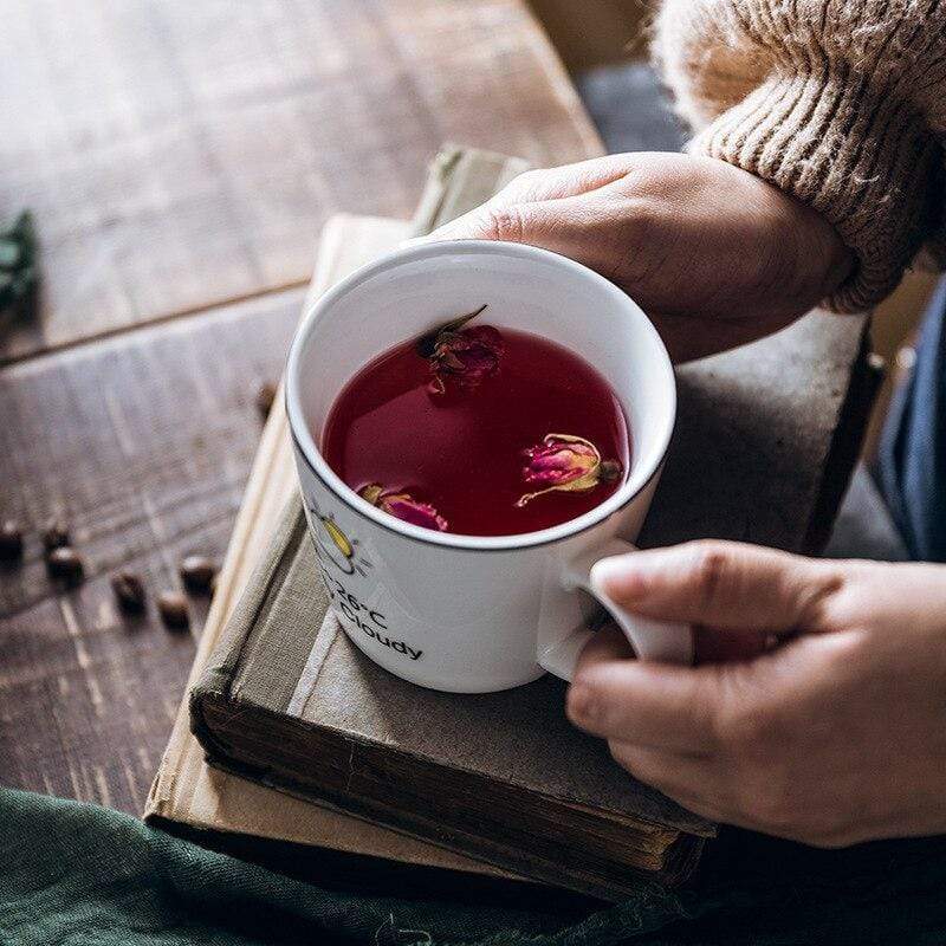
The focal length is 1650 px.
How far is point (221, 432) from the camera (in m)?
0.514
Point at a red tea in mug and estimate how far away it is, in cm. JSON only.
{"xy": [480, 433], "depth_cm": 38.8}
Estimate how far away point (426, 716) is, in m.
0.400
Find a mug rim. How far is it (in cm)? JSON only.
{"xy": [461, 538], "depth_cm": 34.1}
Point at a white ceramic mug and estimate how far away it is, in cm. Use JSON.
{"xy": [457, 574], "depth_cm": 34.7}
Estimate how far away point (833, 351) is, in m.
0.474
